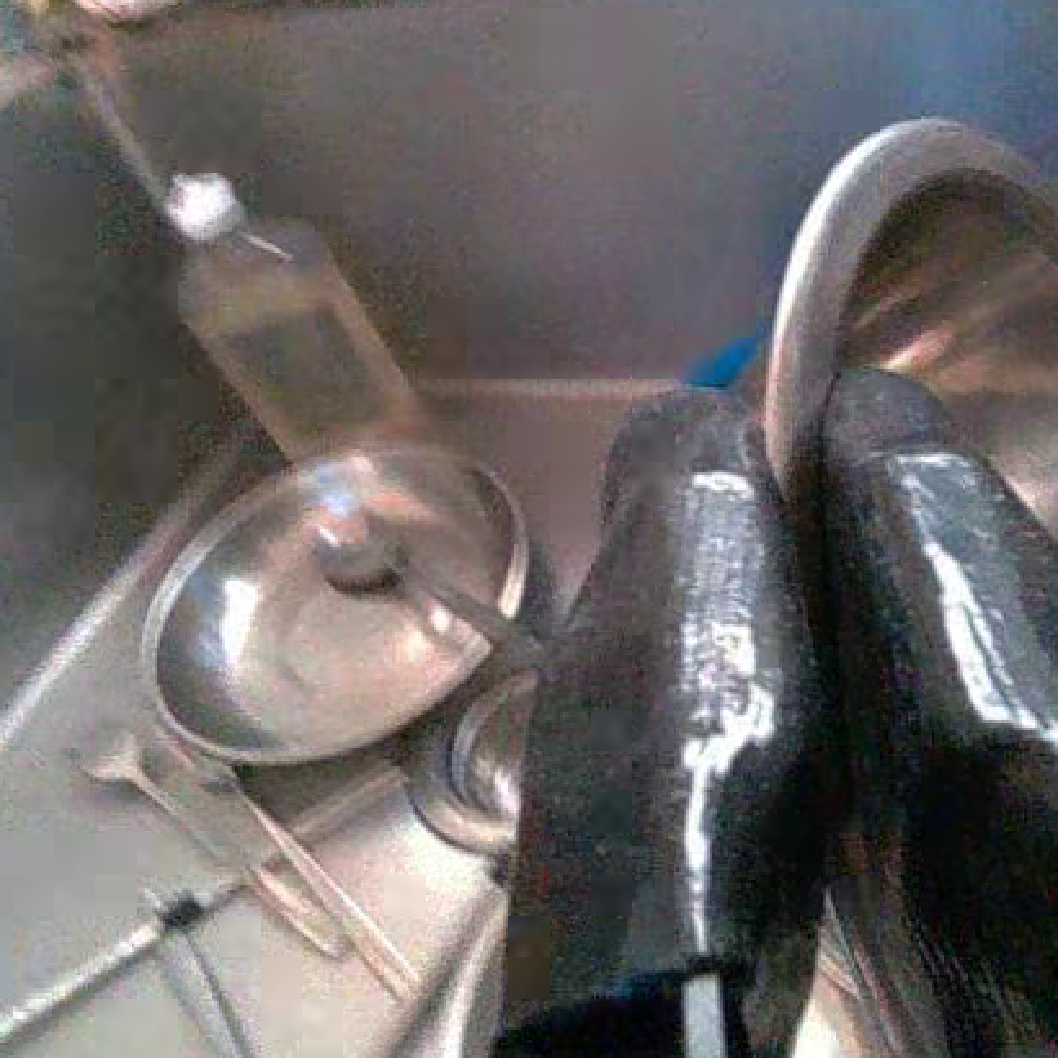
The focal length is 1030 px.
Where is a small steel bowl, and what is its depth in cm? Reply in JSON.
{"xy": [274, 667], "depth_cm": 47.8}
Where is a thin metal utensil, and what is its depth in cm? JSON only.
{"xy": [114, 757], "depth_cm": 45.3}
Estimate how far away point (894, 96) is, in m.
0.376
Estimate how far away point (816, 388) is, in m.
0.092
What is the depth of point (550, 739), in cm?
6.1
